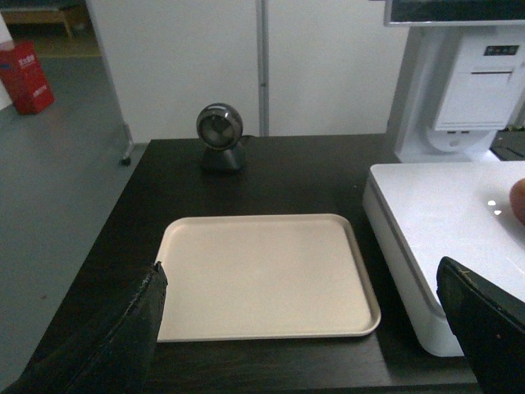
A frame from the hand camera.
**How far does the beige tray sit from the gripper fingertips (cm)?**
37.7 cm

